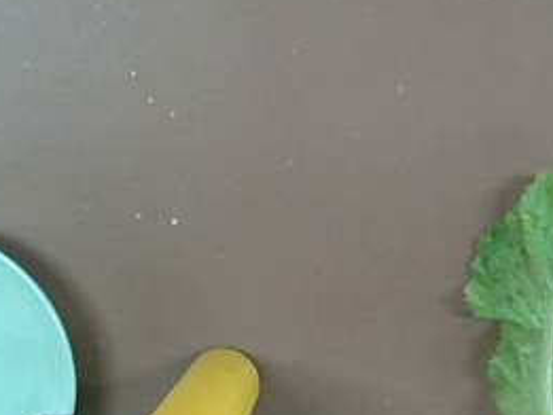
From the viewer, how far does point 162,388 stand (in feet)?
1.802

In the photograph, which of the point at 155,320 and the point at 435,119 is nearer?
the point at 435,119

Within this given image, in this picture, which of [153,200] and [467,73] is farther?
[153,200]

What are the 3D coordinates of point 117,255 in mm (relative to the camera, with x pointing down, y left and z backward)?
(29, 99, -539)

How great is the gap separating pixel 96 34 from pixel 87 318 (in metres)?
0.180

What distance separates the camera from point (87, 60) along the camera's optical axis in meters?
0.523

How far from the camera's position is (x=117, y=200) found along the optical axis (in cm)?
53.4

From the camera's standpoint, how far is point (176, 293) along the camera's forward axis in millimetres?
538

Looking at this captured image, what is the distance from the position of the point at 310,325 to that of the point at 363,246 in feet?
0.199

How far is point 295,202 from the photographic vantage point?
518mm

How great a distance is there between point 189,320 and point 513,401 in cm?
20.8

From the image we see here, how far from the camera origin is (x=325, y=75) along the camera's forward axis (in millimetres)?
503

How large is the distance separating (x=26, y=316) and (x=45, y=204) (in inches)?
2.82

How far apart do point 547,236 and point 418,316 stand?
9.7 cm

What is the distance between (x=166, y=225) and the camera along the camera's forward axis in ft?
1.745

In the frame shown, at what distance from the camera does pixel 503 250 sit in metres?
0.499

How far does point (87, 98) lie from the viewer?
1.727 ft

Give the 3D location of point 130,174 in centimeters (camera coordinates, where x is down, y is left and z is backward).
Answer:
(-2.1, 9.0, -53.0)

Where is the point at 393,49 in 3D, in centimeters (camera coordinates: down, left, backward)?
(-9.7, -7.2, -49.4)

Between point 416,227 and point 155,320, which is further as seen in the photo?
point 155,320

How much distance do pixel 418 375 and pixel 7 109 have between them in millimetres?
309
